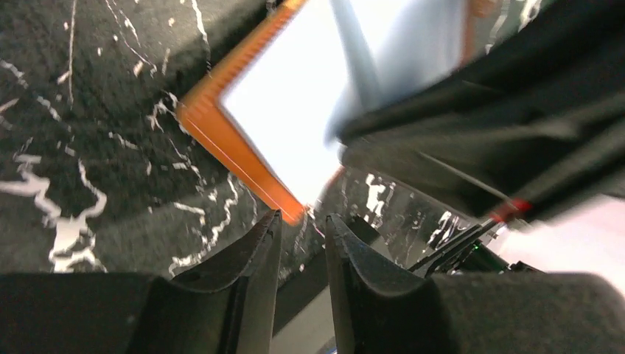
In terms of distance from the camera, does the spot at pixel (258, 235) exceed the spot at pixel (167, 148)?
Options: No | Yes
No
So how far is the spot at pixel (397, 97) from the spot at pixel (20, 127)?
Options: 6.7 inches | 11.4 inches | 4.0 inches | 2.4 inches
6.7 inches
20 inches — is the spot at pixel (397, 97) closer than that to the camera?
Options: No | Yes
Yes
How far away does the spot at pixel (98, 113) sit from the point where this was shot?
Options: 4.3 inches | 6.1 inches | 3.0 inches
4.3 inches
